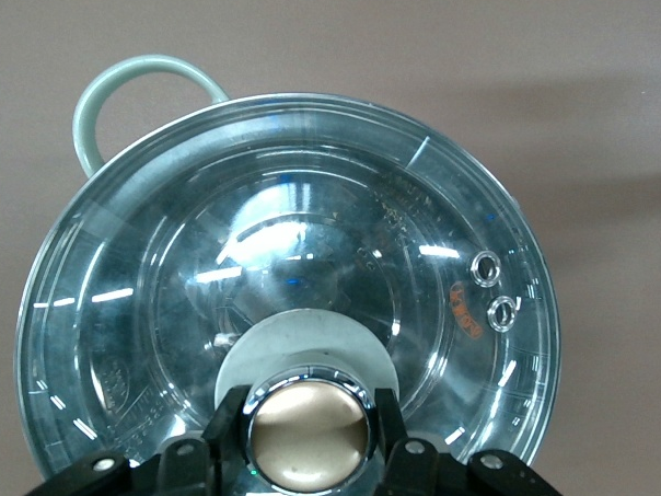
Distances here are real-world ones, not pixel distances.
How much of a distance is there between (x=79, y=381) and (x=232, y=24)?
0.815ft

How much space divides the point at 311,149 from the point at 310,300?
0.225 ft

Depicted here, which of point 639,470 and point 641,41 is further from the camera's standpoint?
point 639,470

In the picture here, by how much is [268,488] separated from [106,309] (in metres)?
0.11

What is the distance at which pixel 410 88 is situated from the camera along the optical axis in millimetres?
315

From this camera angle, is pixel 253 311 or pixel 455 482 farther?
pixel 253 311

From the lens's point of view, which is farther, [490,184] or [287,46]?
[287,46]

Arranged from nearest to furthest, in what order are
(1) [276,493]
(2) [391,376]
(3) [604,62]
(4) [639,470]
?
(2) [391,376] → (1) [276,493] → (3) [604,62] → (4) [639,470]

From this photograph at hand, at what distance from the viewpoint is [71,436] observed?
18.9 cm

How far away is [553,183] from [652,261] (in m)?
0.11

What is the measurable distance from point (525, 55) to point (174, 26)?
0.26m

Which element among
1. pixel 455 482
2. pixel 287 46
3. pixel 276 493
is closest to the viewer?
pixel 455 482

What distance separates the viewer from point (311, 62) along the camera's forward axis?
0.31 metres

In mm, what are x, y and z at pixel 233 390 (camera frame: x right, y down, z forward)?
(-35, 52, 155)

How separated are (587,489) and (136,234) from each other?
0.41 meters

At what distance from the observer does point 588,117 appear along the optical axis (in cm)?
32.9

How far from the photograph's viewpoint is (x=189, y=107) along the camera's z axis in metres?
0.30

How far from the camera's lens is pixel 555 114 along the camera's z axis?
0.33 metres

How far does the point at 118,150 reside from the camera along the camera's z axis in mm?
303

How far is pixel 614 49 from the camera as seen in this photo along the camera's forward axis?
325mm

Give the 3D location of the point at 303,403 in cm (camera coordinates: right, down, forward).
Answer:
(-0.8, 4.8, 13.2)

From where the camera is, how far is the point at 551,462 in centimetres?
35.4

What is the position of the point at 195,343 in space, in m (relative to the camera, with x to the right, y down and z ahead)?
(-0.062, 0.044, 0.196)
